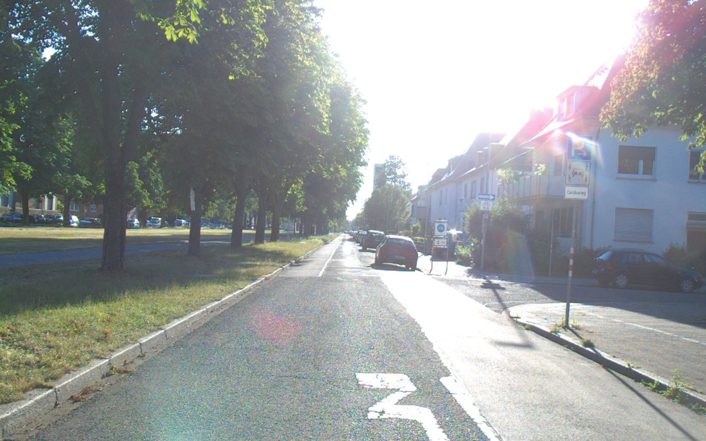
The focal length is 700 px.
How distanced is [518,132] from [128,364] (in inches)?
2163

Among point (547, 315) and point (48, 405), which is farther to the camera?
point (547, 315)

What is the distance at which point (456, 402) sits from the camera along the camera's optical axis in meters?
6.79

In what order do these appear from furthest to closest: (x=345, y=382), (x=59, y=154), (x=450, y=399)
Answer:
(x=59, y=154), (x=345, y=382), (x=450, y=399)

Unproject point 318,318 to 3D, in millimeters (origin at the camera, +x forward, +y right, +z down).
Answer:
(12582, -626, 1676)

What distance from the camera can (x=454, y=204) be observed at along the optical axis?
77.3 meters

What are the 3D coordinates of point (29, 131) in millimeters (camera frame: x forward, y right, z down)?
(62896, -29352, -7708)

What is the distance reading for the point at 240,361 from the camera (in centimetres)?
850

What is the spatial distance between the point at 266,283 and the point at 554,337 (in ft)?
36.9

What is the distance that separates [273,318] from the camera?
12415 millimetres

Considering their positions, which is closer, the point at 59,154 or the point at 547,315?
the point at 547,315

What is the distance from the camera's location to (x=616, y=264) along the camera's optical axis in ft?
89.6

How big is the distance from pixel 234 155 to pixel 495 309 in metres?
11.8

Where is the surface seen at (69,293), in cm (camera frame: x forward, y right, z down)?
(1240, -509, 124)

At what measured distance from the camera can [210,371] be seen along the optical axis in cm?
781

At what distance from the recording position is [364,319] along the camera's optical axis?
12421 millimetres

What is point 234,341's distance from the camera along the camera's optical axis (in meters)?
9.84

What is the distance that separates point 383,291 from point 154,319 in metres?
8.84

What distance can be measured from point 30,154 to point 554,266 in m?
49.0

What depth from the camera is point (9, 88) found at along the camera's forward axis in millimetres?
14154

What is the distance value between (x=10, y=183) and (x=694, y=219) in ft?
164

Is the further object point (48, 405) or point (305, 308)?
point (305, 308)

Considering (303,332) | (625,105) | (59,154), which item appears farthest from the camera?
(59,154)
